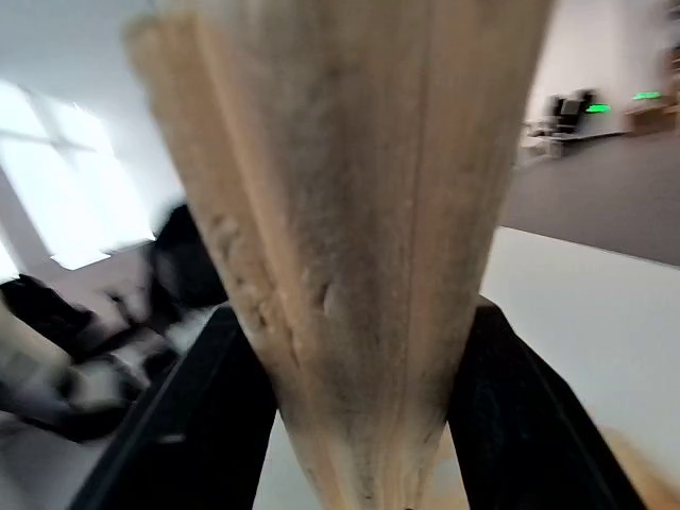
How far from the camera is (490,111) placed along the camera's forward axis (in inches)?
1.67

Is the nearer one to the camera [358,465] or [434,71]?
[434,71]

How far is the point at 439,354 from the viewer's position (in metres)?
0.061

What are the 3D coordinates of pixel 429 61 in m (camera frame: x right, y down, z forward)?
(0.010, -0.025, 0.038)

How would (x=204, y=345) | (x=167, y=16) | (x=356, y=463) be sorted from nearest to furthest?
1. (x=167, y=16)
2. (x=204, y=345)
3. (x=356, y=463)

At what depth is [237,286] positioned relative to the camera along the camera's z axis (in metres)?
0.054

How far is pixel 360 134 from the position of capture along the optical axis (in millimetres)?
42

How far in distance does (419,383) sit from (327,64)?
56 millimetres

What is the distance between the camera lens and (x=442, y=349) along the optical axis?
60 mm

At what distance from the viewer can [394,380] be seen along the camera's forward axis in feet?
0.206

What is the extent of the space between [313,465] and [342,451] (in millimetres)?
14

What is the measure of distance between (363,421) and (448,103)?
6.3 centimetres

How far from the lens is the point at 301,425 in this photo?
2.98 inches

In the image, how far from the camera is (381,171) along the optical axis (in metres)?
0.044

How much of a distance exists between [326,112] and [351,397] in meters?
0.052

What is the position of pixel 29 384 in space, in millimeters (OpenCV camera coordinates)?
(-288, 102, 288)

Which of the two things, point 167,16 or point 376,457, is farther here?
point 376,457
